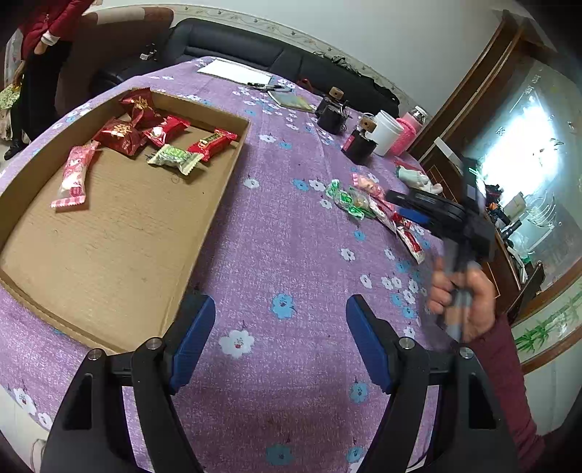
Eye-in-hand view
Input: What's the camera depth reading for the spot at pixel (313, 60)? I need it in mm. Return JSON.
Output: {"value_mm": 1133}
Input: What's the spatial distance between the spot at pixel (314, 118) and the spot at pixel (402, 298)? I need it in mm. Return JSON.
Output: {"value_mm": 444}
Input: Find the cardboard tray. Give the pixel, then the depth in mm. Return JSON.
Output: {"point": [176, 212], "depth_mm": 187}
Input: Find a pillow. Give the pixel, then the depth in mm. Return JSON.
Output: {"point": null, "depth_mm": null}
